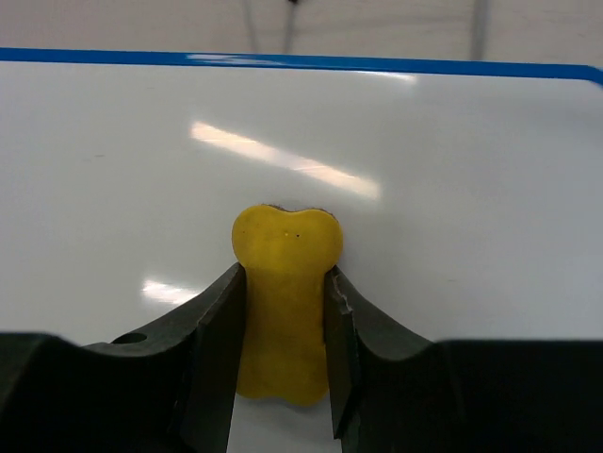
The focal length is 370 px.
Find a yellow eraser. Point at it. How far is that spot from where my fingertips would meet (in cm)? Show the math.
Where the fingertips would meet: pixel (286, 273), depth ≈ 14.9 cm
Yellow eraser: pixel (285, 235), depth ≈ 12.8 cm
Forward = object depth − fingertip depth = 12.8 − 14.9 = -2.1 cm
Right of the fingertips ≈ 0.1 cm
Down from the fingertips ≈ -1.5 cm
Total distance = √(forward² + right² + down²) = √((-2.1)² + 0.1² + (-1.5)²) = 2.6 cm
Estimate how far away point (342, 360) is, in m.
0.083
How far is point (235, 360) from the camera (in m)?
0.121
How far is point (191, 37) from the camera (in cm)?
25.5
